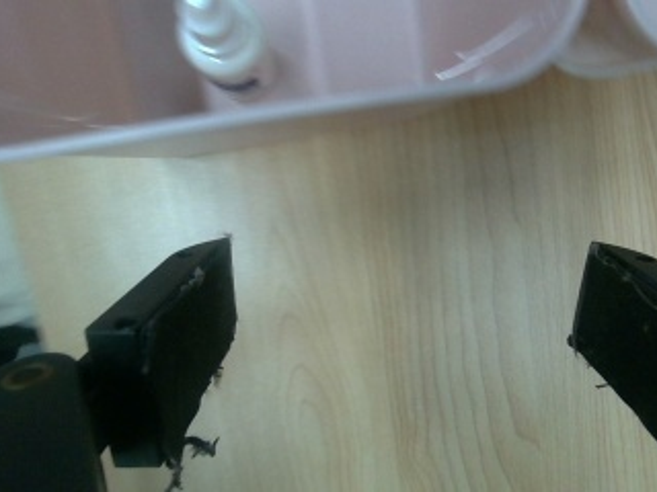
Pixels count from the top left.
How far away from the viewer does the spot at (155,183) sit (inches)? 8.9 inches.
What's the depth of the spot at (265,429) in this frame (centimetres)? 25.1 centimetres.
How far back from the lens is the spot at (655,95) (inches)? 8.8 inches.
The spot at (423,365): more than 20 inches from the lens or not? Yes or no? No.
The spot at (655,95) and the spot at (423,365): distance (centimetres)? 19.1 centimetres.
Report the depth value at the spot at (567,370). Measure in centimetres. 24.9 centimetres.
